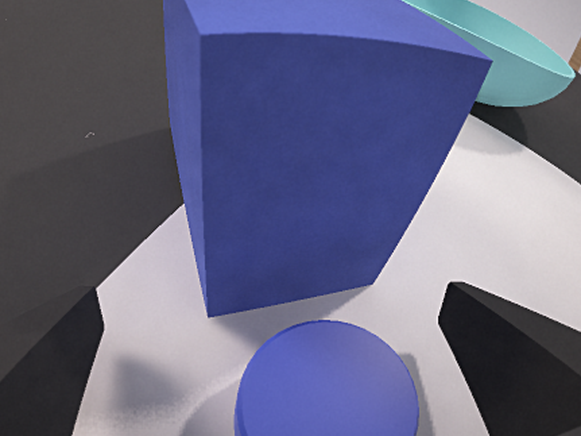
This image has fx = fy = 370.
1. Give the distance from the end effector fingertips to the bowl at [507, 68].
About 194 mm.
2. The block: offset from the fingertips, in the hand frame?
Right 1 mm / up 48 mm / back 17 mm.
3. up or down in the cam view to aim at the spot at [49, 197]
Up.
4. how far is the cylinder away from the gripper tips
About 30 mm.
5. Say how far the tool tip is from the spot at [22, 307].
About 85 mm.
